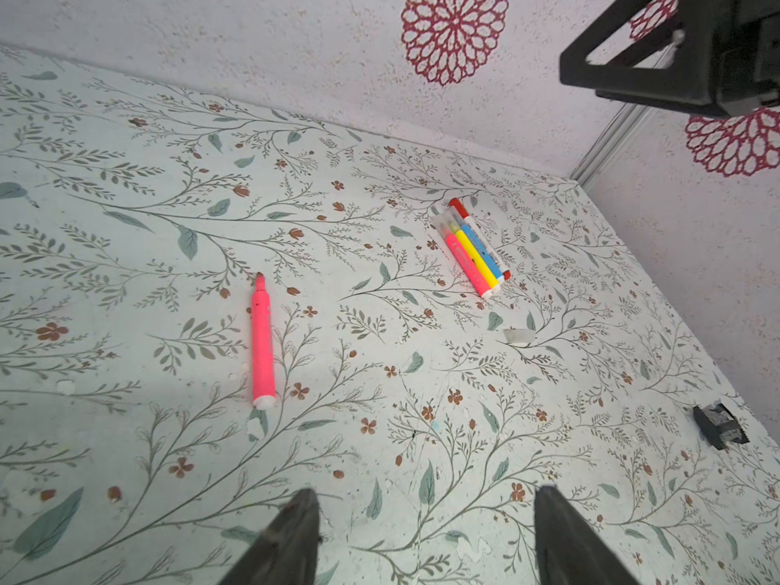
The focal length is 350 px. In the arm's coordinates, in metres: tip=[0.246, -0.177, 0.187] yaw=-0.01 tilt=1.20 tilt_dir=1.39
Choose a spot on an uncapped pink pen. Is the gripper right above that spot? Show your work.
Uncapped pink pen: at (262, 344)
Going straight down, the gripper lands at: (309, 573)
Gap right in the image ~ -0.068 m
Gap up in the image ~ 0.138 m
Image right, in the arm's axes = (cos(yaw), sin(yaw)) = (cos(-0.01), sin(-0.01)) = (1.000, -0.010)
Image up, in the arm's axes = (-sin(yaw), cos(yaw)) = (0.010, 1.000)
Move = gap right * image right + gap up * image up = -0.068 * (1.000, -0.010) + 0.138 * (0.010, 1.000) = (-0.067, 0.139) m
New position = tip + move = (0.246, -0.177) + (-0.067, 0.139) = (0.179, -0.038) m
Distance to move = sqrt((-0.067)**2 + 0.139**2) = 0.154 m
Lined up (within 0.02 m)? 0.154 >= 0.02, so no
